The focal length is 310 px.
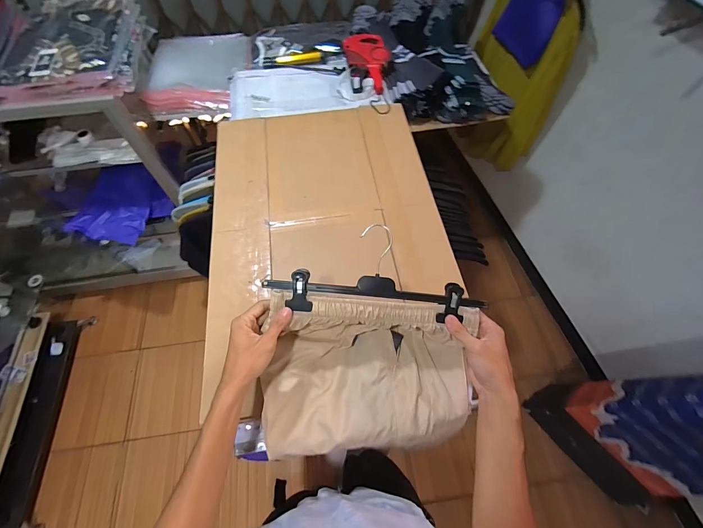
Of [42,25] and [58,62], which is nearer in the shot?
[58,62]

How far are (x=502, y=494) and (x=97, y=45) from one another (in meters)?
1.284

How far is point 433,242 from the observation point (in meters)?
0.662

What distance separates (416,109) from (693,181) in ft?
3.267

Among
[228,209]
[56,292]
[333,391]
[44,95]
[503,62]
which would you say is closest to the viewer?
[333,391]

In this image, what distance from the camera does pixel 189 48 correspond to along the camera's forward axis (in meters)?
1.115

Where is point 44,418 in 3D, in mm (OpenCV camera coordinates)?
(-1289, 647, 1312)

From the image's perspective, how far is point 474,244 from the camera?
1012mm

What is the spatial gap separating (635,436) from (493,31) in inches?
65.86

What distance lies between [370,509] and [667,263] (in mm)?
1520

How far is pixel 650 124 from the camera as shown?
1.140 meters

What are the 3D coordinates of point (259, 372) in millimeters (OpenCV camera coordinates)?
(-128, 150, 432)

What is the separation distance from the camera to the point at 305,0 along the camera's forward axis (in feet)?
5.621

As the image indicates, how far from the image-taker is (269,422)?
19.59 inches

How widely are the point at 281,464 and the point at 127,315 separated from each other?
1.056m

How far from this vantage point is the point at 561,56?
1143mm

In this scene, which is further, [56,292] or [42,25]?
[56,292]

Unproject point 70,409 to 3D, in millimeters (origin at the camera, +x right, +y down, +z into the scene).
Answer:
(-1252, 649, 1391)

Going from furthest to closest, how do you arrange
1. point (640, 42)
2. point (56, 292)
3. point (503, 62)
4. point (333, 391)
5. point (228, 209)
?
point (56, 292), point (503, 62), point (640, 42), point (228, 209), point (333, 391)

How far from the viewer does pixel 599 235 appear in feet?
4.798

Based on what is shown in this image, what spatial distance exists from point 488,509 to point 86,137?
4.684 feet

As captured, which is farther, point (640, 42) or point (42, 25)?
point (640, 42)

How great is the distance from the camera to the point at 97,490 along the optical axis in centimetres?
126.0
